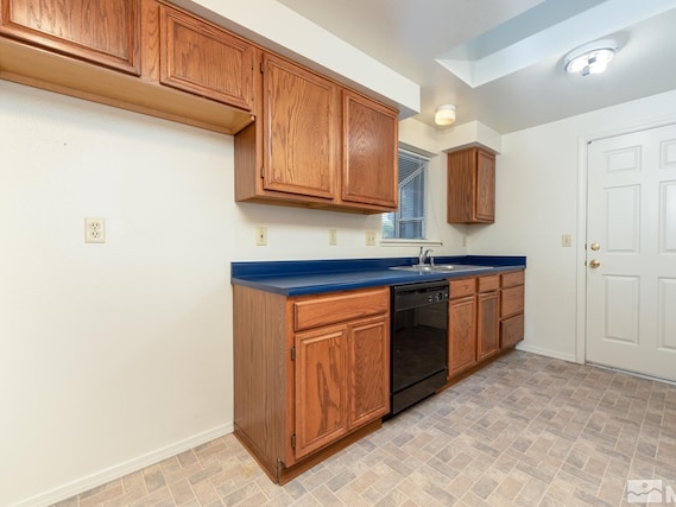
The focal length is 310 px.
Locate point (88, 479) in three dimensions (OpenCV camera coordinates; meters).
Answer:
(-1.10, 1.00, 1.38)

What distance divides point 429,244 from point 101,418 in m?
2.75

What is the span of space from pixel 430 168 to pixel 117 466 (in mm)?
3262

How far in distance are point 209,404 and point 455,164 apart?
3008 mm

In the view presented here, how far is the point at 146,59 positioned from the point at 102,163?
0.50 meters

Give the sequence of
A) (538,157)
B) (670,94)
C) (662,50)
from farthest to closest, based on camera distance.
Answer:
(538,157) → (670,94) → (662,50)

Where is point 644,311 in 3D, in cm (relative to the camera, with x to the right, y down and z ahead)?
(253, 48, 244)

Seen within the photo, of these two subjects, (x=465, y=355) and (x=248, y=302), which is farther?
(x=465, y=355)

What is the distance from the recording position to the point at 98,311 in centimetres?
140

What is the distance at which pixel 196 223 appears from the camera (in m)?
1.65

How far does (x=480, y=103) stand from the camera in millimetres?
2522

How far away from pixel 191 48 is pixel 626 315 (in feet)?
11.8

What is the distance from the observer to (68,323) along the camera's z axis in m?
1.34

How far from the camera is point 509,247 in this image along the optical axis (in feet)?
10.5

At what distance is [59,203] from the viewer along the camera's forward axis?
132 centimetres

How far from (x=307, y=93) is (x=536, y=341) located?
311 cm

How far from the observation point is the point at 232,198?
5.81ft

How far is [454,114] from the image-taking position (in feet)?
8.52

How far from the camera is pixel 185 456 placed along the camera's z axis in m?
1.58

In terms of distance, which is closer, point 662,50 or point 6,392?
point 6,392

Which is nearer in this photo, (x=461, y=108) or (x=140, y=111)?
(x=140, y=111)

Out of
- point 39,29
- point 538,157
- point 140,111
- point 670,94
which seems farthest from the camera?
point 538,157

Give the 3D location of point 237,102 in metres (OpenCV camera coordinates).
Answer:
(-0.48, -0.72, 1.47)
